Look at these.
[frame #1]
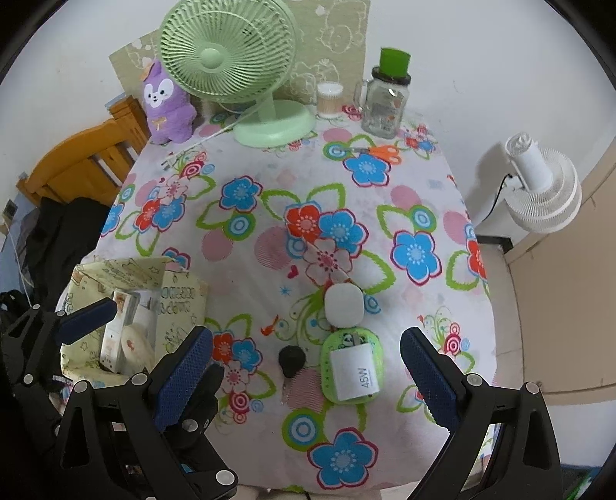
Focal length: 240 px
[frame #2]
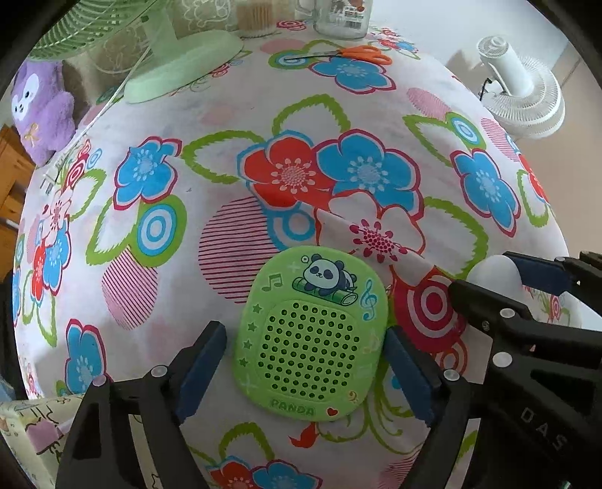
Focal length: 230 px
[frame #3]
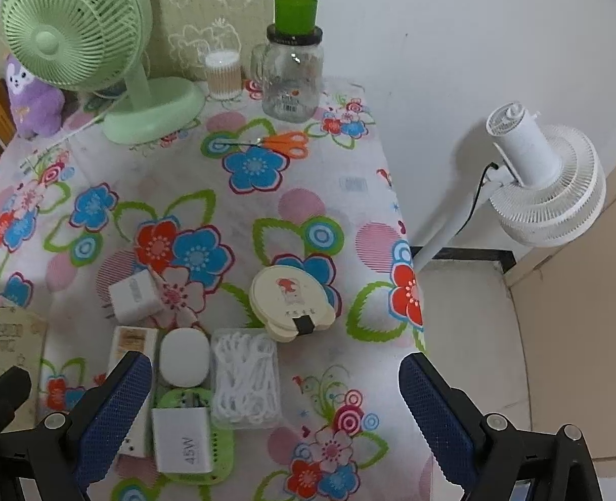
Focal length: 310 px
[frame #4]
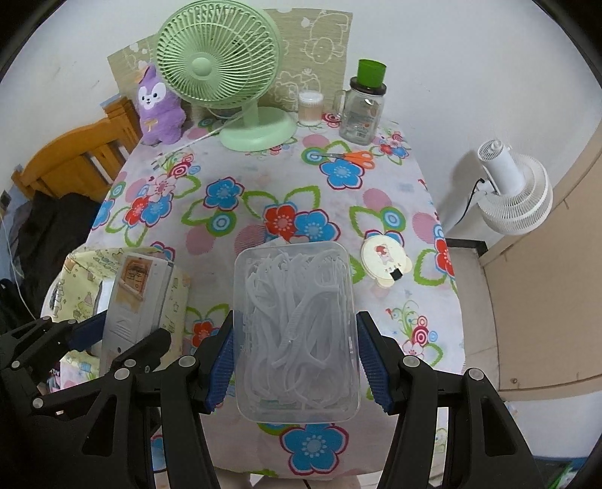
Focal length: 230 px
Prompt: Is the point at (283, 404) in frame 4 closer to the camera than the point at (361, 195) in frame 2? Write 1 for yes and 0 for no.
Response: 1

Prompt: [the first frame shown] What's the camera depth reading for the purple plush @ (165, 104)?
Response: approx. 35.7 centimeters

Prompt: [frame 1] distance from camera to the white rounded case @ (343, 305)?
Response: approx. 27.5 centimeters

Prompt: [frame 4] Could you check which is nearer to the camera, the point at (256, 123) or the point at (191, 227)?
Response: the point at (191, 227)

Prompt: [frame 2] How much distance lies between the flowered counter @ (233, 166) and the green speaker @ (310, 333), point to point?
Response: approx. 11.7 centimeters

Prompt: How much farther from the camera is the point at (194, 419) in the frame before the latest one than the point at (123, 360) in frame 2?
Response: 10.0 centimeters

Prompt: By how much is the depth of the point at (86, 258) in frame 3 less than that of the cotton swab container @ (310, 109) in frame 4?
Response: 14.0 centimeters

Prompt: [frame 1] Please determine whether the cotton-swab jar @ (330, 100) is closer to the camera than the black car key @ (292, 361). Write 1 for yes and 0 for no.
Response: 0

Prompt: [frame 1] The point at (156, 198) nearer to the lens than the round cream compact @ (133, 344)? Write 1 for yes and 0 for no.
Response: 0

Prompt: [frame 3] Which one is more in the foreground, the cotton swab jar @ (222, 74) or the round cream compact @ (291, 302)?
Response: the round cream compact

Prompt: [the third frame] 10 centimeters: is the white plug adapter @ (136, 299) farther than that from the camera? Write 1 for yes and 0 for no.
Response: 1

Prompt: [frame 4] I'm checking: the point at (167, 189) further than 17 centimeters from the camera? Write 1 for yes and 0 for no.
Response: 1

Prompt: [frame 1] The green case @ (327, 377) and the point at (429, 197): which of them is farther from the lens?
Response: the point at (429, 197)

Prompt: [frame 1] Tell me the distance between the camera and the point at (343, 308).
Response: approx. 27.4 centimeters

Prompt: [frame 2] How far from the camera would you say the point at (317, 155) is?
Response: approx. 14.4 centimeters

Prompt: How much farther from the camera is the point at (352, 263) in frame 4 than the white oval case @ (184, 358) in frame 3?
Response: 8.1 centimeters

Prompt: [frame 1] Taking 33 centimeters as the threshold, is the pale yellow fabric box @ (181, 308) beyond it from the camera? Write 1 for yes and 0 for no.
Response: 0

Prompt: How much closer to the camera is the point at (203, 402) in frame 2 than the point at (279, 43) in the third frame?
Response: 22.3 centimeters

